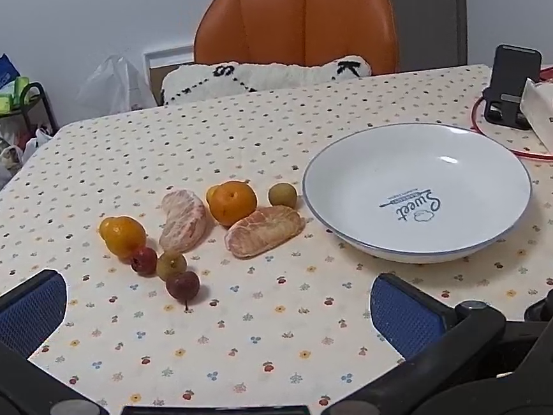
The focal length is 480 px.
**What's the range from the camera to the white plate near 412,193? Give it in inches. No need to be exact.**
17in

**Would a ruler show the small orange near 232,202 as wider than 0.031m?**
Yes

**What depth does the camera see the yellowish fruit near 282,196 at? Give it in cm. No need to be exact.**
45cm

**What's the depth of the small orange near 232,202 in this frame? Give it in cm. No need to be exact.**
43cm

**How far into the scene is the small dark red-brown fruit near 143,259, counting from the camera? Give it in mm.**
402mm

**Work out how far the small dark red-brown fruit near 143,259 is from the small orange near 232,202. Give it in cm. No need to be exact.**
9cm

